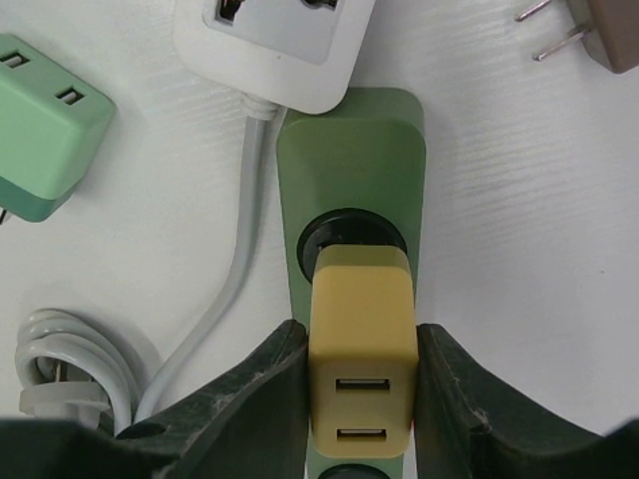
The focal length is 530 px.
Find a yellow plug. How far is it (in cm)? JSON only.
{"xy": [363, 332], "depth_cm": 12.3}
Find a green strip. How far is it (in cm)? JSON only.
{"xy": [347, 143], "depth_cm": 15.4}
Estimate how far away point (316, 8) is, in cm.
13.2
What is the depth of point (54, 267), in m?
0.220
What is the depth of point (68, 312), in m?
0.234
